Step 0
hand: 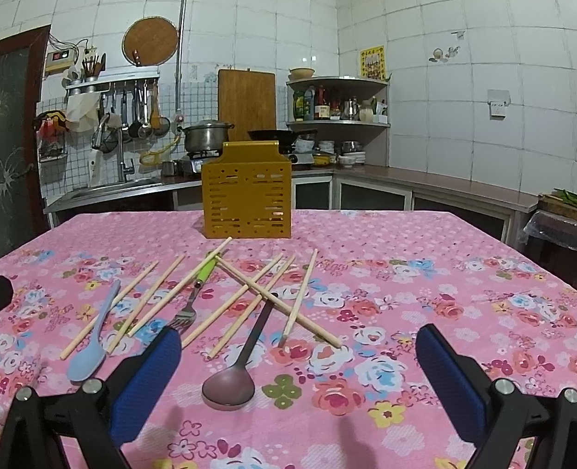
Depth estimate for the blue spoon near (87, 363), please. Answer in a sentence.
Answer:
The z-distance from the camera to the blue spoon near (87, 363) is 17.5 centimetres.
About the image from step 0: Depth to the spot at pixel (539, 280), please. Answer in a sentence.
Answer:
The distance from the camera to the spot at pixel (539, 280) comes out to 29.6 centimetres.
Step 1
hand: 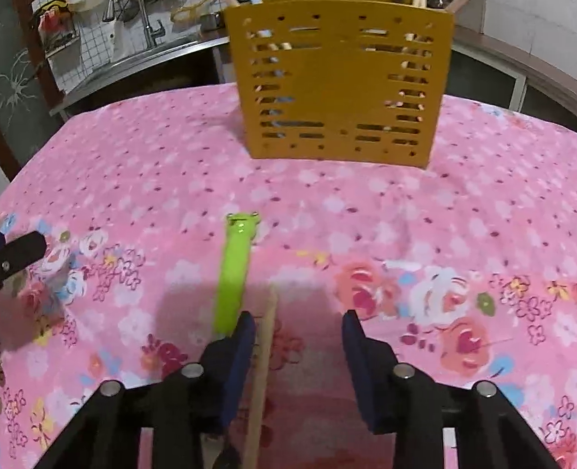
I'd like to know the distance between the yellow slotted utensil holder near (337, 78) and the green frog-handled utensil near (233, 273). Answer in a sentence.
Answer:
From the yellow slotted utensil holder near (337, 78) to the green frog-handled utensil near (233, 273) it is 14.6 centimetres.
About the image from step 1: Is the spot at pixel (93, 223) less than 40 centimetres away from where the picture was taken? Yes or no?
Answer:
yes
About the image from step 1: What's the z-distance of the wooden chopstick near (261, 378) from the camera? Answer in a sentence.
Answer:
Along the camera's viewing axis, the wooden chopstick near (261, 378) is 11.9 centimetres out.
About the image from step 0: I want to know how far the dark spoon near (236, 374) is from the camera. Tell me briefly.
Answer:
The dark spoon near (236, 374) sits 18.6 centimetres from the camera.
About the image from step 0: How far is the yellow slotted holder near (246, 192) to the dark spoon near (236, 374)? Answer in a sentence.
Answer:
A string stretched from the yellow slotted holder near (246, 192) to the dark spoon near (236, 374) would measure 33.2 centimetres.
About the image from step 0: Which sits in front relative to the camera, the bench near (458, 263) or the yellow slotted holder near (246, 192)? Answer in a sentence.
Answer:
Looking at the bench near (458, 263) and the yellow slotted holder near (246, 192), what sits nearer the lens is the bench.
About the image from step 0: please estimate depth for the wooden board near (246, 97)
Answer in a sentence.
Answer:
Measured from the camera, the wooden board near (246, 97) is 179.2 centimetres away.
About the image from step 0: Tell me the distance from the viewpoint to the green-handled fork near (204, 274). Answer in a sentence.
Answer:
The scene depth at the green-handled fork near (204, 274) is 34.0 centimetres.
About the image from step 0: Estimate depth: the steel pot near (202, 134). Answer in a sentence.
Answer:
From where the picture was taken, the steel pot near (202, 134) is about 136.8 centimetres away.
